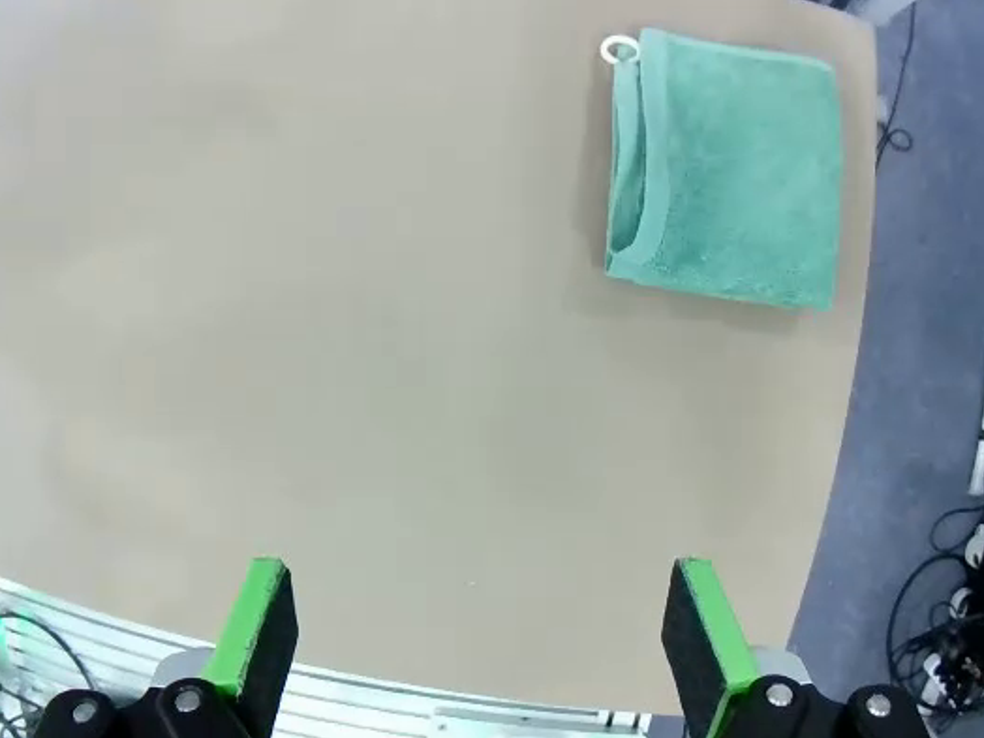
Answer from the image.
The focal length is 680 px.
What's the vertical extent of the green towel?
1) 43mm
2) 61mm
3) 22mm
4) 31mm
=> 1)
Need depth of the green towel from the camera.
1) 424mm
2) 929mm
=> 1)
